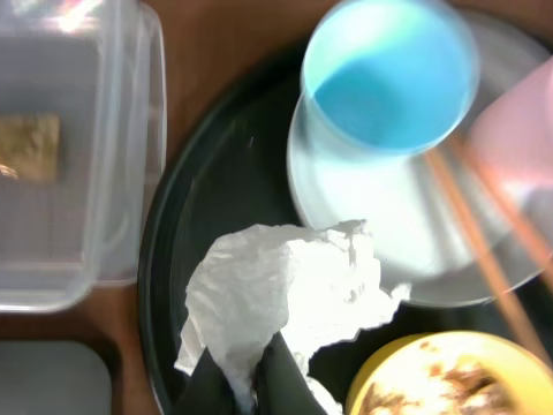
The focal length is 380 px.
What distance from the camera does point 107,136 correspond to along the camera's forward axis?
24.8 centimetres

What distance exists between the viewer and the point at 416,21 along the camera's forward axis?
0.594 ft

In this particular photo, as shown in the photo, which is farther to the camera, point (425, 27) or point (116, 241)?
point (116, 241)

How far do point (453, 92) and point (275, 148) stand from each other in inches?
4.51

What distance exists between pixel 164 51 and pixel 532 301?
0.30m

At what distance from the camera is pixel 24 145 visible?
225 millimetres

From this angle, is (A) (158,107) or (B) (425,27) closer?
(B) (425,27)

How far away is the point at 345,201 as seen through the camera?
251 millimetres

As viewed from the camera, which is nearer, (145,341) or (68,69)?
(145,341)

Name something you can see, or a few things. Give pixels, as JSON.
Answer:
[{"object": "crumpled white napkin", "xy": [283, 283]}]

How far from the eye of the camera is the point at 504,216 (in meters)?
0.25

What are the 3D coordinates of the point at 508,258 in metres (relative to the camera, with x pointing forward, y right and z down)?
(0.247, 0.147, 0.033)

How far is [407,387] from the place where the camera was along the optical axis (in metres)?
0.23

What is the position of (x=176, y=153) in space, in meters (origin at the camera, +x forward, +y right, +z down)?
(0.237, -0.064, -0.034)

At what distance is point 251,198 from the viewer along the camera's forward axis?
0.25 metres

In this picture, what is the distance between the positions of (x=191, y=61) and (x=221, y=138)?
62mm

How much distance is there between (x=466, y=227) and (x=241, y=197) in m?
0.14

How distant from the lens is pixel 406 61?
197 millimetres
